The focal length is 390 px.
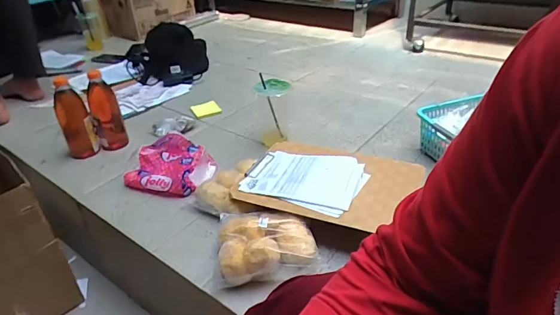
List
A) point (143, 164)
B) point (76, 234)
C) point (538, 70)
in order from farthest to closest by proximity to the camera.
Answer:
point (76, 234), point (143, 164), point (538, 70)

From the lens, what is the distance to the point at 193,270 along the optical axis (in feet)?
2.13

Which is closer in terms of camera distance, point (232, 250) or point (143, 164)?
point (232, 250)

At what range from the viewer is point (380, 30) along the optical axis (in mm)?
1869

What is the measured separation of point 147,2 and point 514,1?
6.030ft

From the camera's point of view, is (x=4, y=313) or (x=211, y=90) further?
(x=211, y=90)

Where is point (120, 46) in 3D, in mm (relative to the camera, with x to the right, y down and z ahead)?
(-693, -482, 1682)

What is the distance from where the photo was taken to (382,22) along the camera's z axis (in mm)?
1909

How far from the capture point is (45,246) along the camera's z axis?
770mm

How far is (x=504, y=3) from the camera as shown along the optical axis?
196.8 centimetres

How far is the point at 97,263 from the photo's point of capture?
0.96 m

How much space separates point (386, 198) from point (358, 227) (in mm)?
104

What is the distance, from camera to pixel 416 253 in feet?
0.97

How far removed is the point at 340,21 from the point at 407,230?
1688 millimetres

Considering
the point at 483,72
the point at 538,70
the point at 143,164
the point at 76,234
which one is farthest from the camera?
the point at 483,72

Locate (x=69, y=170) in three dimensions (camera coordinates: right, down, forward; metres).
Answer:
(-0.497, 0.030, 0.915)

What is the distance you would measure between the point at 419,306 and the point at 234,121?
2.621 feet

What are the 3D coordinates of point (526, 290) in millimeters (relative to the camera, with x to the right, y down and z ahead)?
(139, 75, 219)

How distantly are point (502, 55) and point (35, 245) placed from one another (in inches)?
63.01

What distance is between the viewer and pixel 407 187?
2.369 feet

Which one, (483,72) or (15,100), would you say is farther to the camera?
(483,72)

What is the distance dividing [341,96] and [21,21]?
3.315 feet

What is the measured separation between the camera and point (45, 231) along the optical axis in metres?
0.76
